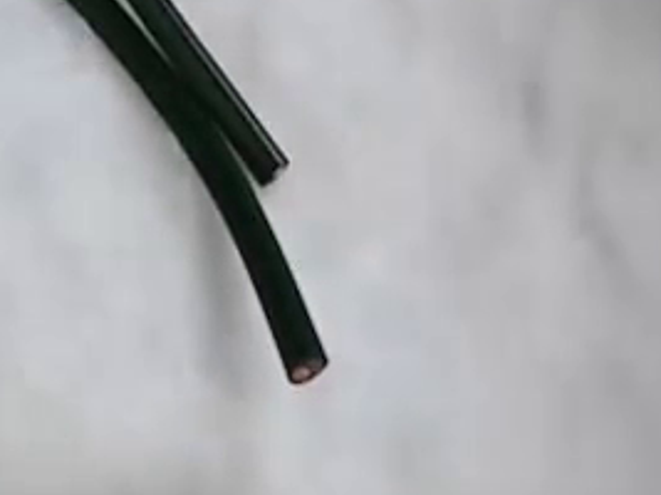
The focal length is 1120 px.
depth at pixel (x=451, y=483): 0.153 m
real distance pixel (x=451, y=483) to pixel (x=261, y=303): 0.036 m
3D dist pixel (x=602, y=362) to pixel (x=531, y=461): 0.017 m
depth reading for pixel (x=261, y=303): 0.151 m
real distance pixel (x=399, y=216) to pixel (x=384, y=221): 0.002 m
